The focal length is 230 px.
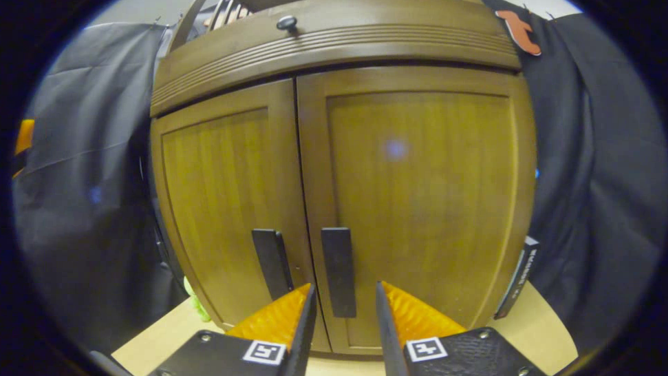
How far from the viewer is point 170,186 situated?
0.881 ft

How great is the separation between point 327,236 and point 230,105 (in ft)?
0.684

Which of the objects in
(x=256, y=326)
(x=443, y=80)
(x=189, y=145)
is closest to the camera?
(x=256, y=326)

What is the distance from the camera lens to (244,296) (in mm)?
314

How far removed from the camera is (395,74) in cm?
18.3

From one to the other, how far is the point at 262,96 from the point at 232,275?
29.9 cm

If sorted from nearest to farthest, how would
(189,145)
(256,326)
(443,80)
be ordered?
(256,326) < (443,80) < (189,145)

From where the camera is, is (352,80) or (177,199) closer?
(352,80)

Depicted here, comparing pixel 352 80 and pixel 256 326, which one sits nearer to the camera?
pixel 256 326

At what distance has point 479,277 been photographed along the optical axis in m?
0.227

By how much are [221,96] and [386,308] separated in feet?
0.951

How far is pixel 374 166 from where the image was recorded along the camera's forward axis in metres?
0.218

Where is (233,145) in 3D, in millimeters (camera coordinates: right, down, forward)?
(-120, -58, 240)

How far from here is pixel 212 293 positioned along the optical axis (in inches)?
13.18

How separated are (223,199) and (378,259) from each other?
0.216m

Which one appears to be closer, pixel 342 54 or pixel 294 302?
pixel 294 302

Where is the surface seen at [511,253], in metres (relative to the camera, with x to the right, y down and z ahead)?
(0.231, 0.095, 0.206)

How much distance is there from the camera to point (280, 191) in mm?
242

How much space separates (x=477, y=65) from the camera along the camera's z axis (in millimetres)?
167

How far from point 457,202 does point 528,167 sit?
0.105 metres

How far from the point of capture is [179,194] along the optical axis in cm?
27.1

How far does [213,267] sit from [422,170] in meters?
0.353

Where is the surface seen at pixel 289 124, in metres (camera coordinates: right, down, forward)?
(-0.046, -0.075, 0.218)
